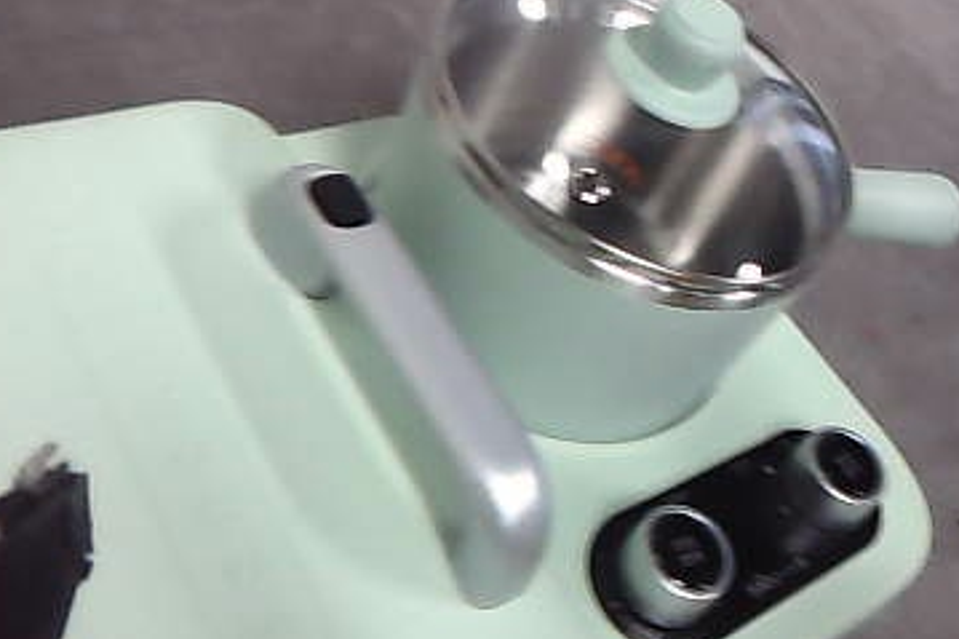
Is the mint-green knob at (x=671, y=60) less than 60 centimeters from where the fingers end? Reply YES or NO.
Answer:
YES.
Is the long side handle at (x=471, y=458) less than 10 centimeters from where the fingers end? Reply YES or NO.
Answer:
NO.
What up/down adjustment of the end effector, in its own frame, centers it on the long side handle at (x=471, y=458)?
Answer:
Down by 10.3 centimeters.
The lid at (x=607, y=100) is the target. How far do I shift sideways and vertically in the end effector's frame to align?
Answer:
Right by 2.1 centimeters / down by 3.7 centimeters.
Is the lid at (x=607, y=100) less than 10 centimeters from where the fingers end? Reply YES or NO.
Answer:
NO.
